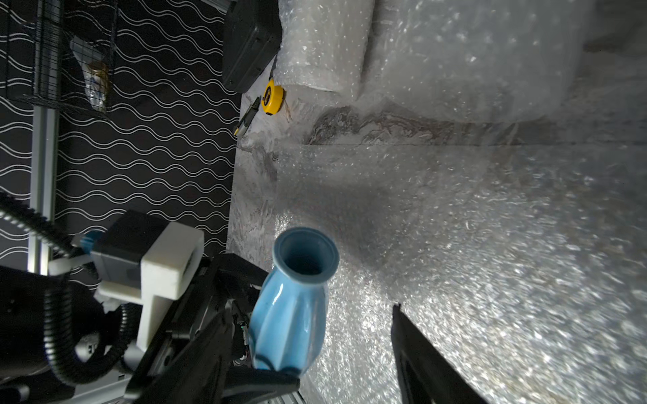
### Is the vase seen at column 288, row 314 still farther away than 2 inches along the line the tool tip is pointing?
no

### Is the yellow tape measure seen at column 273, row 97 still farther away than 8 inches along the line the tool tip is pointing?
yes

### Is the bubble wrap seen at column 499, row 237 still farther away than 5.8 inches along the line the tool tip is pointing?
no

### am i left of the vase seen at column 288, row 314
no

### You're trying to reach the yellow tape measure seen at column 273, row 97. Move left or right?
left

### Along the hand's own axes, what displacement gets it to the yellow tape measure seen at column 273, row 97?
left: 3.2 inches, up: 2.2 inches and forward: 15.5 inches

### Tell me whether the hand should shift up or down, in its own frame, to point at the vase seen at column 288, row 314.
down

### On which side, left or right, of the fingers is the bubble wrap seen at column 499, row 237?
right

